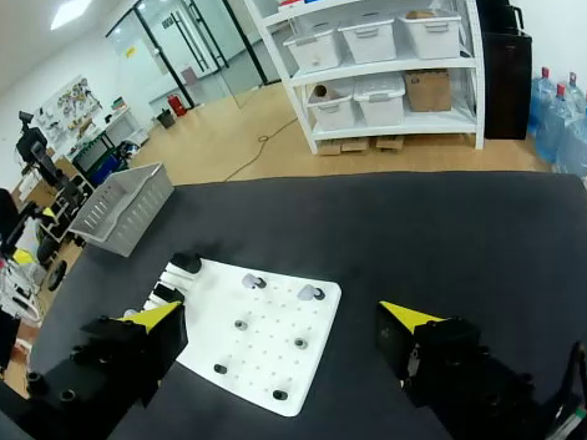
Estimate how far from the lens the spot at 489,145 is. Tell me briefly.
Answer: Close to 1.27 meters.
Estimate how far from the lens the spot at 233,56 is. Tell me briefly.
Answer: Around 3.11 meters.
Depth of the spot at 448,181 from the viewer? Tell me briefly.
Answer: Roughly 0.33 meters.
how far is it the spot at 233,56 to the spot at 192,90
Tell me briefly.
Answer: I get 1.09 meters.
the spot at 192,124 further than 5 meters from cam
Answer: No
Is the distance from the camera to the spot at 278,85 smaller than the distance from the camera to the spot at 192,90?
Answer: Yes
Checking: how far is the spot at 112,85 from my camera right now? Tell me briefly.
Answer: It's 3.37 meters away.
